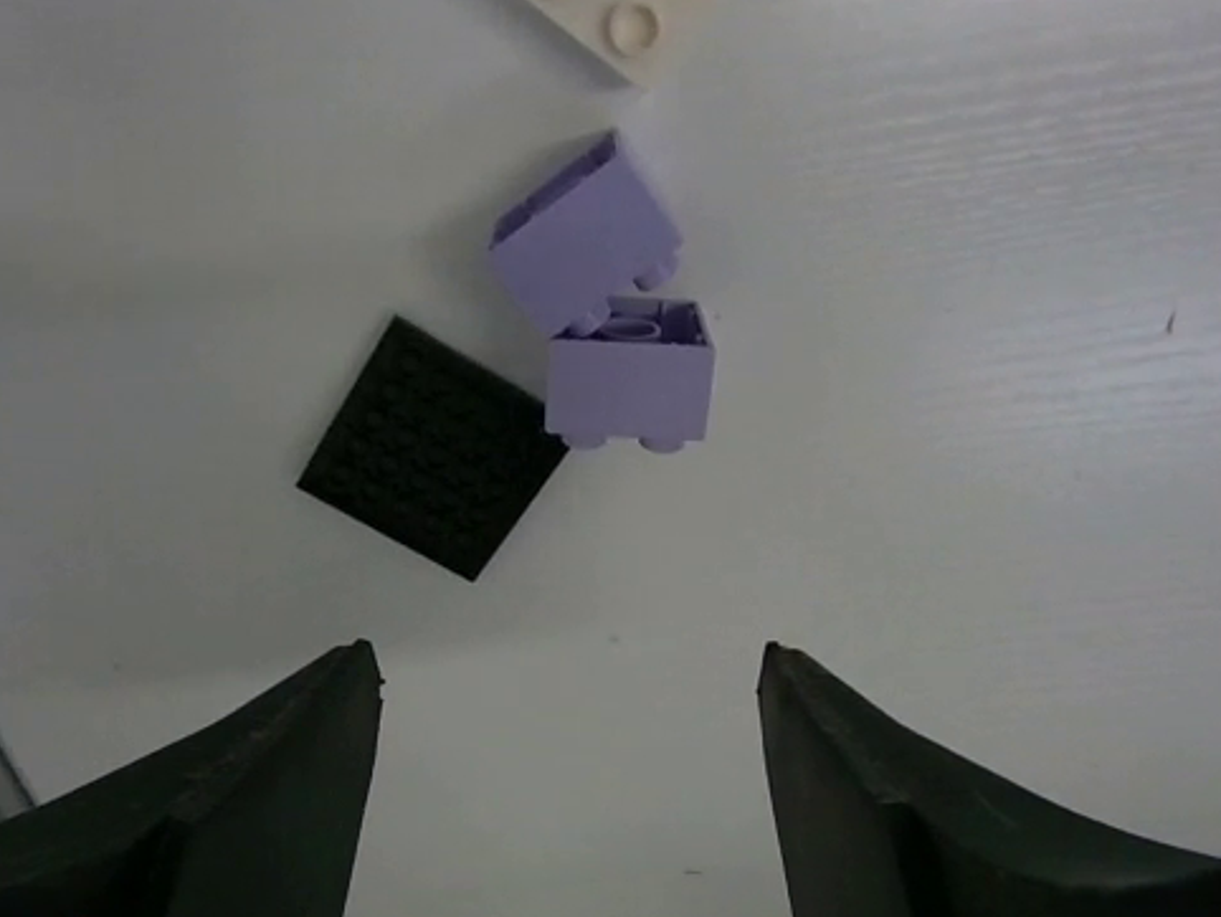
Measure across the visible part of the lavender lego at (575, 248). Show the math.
True size ~ 3.1 cm
Endpoints: (513, 293), (654, 194)
Size in the image = sqrt((654 - 513)**2 + (293 - 194)**2) = 172 px
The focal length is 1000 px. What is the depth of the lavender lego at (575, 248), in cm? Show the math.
Depth = focal length * true size / size in the image = 1000 * 3.1 / 172 = 18.0 cm
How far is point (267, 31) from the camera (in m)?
0.185
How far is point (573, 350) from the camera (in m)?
0.186
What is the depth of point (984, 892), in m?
0.063
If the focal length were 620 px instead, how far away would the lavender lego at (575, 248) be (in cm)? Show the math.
Depth = focal length * true size / size in the image = 620 * 3.1 / 172 = 11.2 cm
